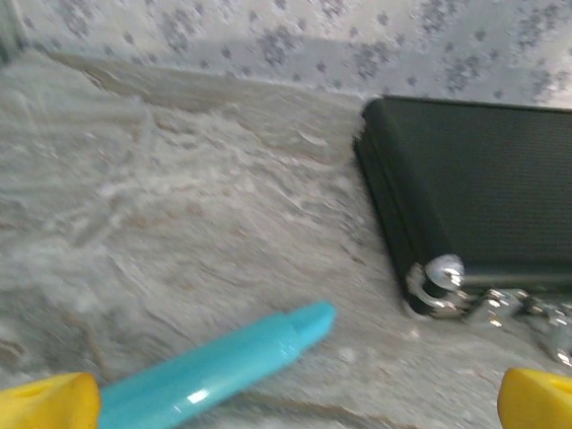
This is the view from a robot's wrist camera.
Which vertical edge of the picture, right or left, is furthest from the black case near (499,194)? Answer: Left.
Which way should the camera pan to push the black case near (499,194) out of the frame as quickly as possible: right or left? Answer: Left.
